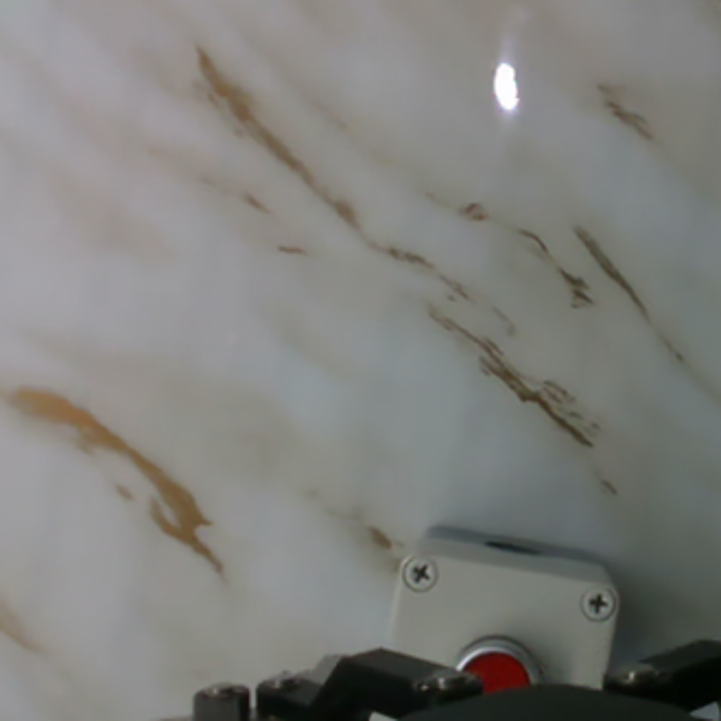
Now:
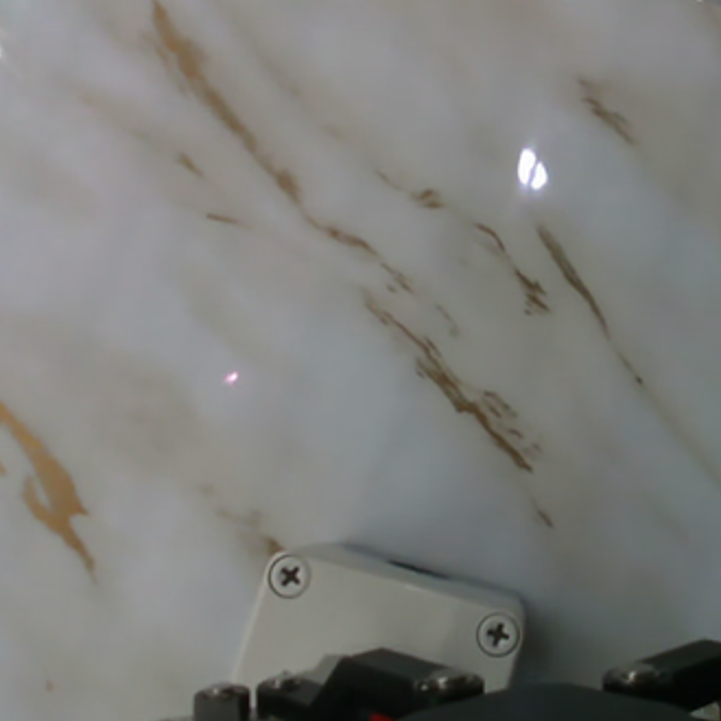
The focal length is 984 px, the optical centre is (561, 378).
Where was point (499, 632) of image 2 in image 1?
[599, 601]
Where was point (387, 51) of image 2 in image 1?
[420, 76]
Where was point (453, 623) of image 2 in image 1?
[564, 598]
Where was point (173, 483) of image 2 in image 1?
[281, 491]
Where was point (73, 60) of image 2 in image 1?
[133, 114]
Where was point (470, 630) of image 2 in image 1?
[575, 602]
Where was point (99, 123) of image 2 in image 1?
[166, 172]
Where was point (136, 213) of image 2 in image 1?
[213, 252]
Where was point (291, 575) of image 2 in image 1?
[421, 573]
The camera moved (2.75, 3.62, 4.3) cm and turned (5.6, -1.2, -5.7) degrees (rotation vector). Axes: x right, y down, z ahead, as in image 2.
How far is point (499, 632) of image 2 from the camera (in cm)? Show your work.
Match in image 1: (599, 601)
Lens distortion: small
With the camera's turn undone = (599, 601) rotated by (-5.6, 1.2, 5.7) degrees = (593, 709)
Parallax in x = 593 − 499 = 94 px
Pixels from centre = 593 − 561 = 32 px
Depth = (focal length × move right − pixels from centre × move ahead) ÷ parallax = (984 × 2.75 − 32 × 4.3) ÷ 94 = (2706 − 137.6) ÷ 94 = 2568.4 ÷ 94 = 27.3 cm
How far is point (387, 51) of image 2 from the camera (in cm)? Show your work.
Match in image 1: (420, 76)
Lens distortion: small
With the camera's turn undone = (420, 76) rotated by (-5.6, 1.2, 5.7) degrees = (469, 168)
Parallax in y = 168 − 51 = 117 px
Pixels from centre = 168 − 378 = -210 px
Depth = (focal length × move down − pixels from centre × move ahead) ÷ parallax = (984 × 3.62 − (-210) × 4.3) ÷ 117 = (3562.08 − (-903)) ÷ 117 = 4465.08 ÷ 117 = 38.2 cm
